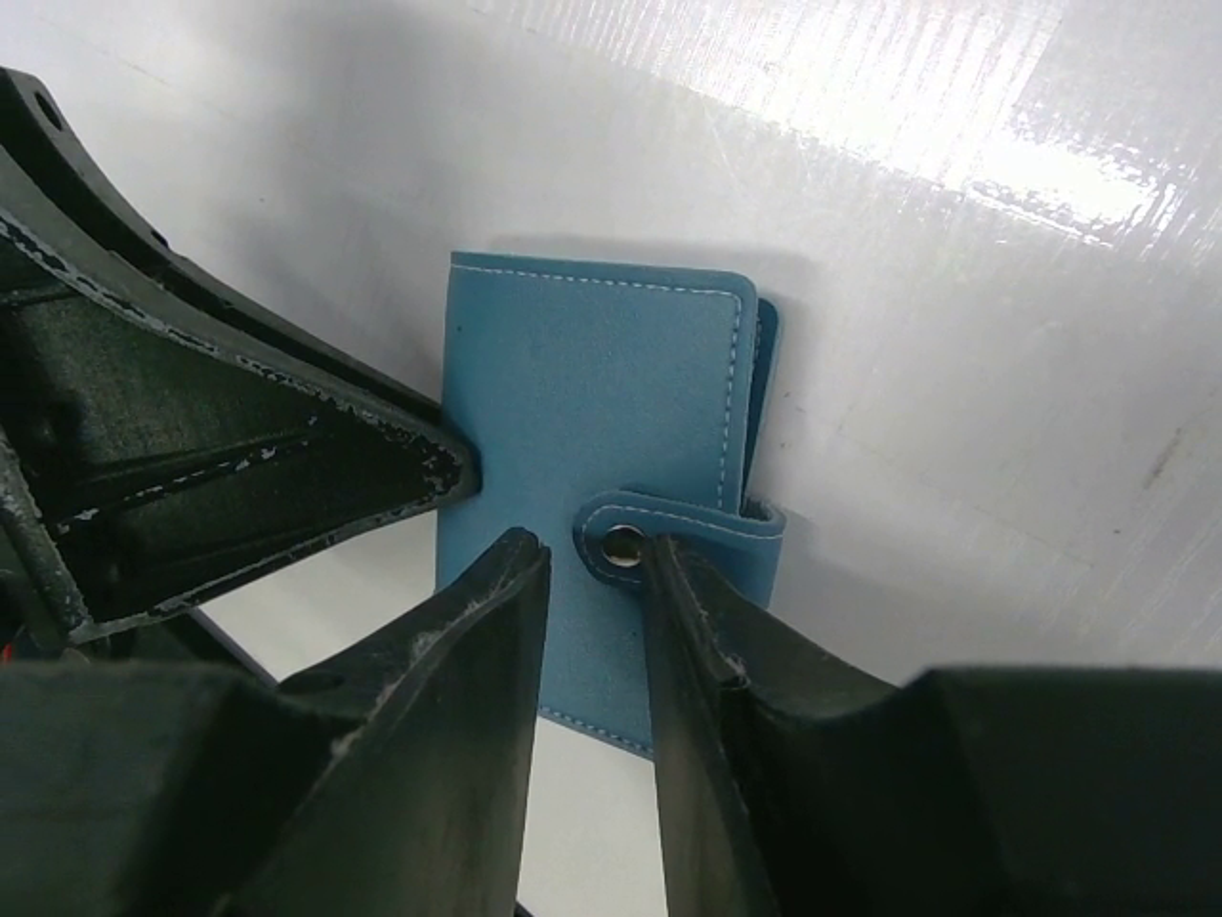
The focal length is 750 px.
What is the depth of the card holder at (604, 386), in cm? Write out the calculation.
Real size ~ 10.1 cm
Edges: (603, 739), (620, 263)
Size in the image = sqrt((620 - 603)**2 + (739 - 263)**2) = 476 px
Depth = focal length * real size / size in the image = 750 * 10.1 / 476 = 15.9 cm
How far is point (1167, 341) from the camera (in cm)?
12.1
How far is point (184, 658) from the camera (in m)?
0.278
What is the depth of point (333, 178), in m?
0.192
